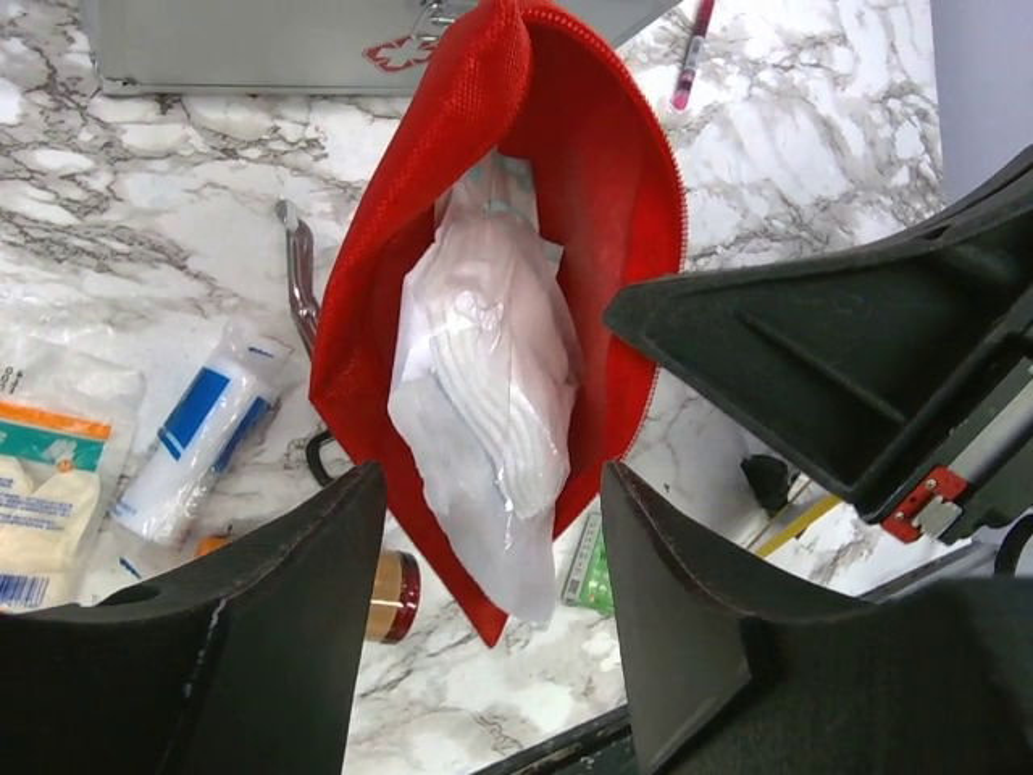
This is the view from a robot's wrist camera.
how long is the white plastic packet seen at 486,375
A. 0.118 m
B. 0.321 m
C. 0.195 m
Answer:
A.
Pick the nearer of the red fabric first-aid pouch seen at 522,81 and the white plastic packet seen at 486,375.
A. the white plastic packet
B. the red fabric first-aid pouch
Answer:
B.
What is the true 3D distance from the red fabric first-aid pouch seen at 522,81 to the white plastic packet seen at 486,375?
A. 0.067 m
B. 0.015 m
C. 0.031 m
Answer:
A.
